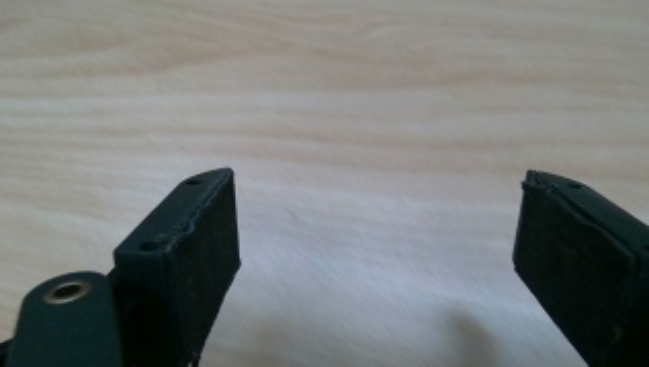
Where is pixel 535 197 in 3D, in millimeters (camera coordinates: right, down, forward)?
(43, 3, 90)

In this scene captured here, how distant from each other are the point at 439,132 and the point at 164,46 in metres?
0.115

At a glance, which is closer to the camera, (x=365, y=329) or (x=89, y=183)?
(x=365, y=329)

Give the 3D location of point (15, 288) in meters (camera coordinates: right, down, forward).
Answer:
(-0.085, 0.029, 0.125)

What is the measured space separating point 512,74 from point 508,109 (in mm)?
20

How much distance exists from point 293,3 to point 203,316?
0.518 feet

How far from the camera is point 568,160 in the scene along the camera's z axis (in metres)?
0.144

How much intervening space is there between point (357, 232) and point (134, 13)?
0.144 metres

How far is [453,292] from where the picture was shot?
0.394 feet

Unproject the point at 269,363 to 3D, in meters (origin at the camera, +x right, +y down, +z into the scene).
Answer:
(-0.014, 0.045, 0.111)

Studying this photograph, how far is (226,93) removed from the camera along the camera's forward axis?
16.7 cm

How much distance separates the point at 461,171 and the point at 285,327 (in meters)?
0.074

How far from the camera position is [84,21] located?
0.637ft

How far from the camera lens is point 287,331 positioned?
4.56 inches

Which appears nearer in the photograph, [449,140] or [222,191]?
[222,191]

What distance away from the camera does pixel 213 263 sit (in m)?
0.085

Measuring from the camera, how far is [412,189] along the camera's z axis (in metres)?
0.140

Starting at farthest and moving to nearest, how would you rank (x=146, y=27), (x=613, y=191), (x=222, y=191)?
1. (x=146, y=27)
2. (x=613, y=191)
3. (x=222, y=191)

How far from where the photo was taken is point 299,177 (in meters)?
0.144

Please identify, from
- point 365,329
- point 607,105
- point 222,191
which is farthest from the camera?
point 607,105

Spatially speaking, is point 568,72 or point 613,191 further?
point 568,72

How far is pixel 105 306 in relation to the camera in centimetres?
6.1

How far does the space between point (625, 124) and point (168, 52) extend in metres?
0.174
